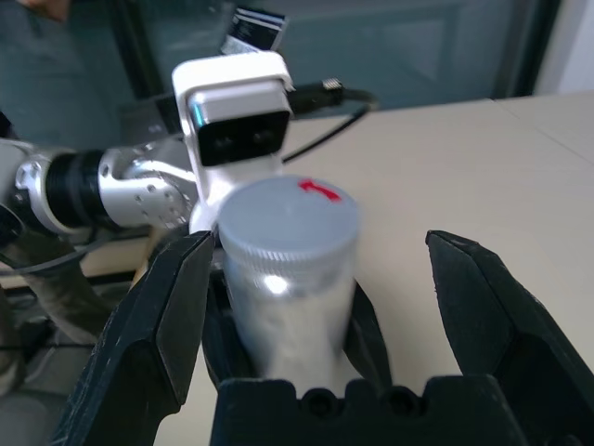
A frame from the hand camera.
**Tell me which of point (145, 397) and point (310, 134) sits nearer to the lens.**
Point (145, 397).

**Tell me which of point (524, 398) and point (483, 154) sits nearer to the lens.**
Point (524, 398).

**Tell me which of point (162, 379) and point (362, 152) sits nearer to the lens.**
Point (162, 379).

**Would point (277, 393) be more than 25 millimeters from the camera in this shot?**
Yes.

